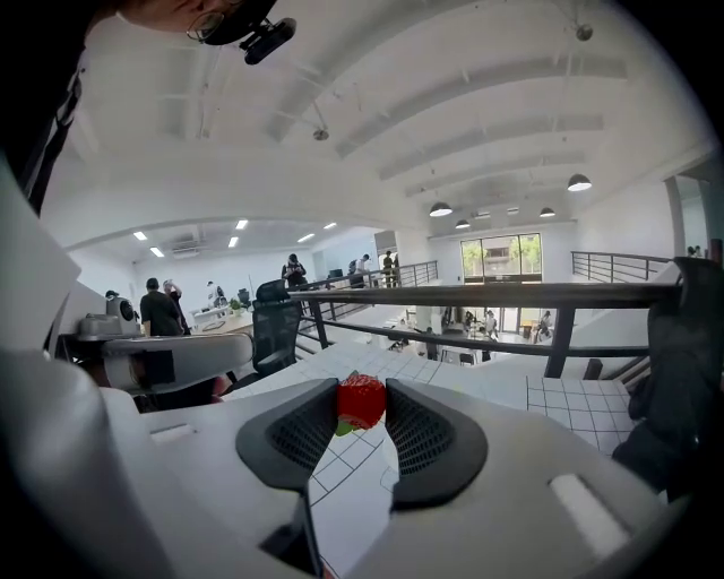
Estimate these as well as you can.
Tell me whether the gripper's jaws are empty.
No, the jaws are holding something.
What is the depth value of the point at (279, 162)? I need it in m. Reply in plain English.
Roughly 2.37 meters.
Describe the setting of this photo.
It is a bright, white indoor space with an upper level overlooking a lower floor.
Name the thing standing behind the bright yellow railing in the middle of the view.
The railing is black, not yellow.
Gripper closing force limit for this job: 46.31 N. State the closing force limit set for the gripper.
The gripper's closing force limit is 46.31 N.
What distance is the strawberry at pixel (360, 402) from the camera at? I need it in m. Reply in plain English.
Around 0.09 meters.
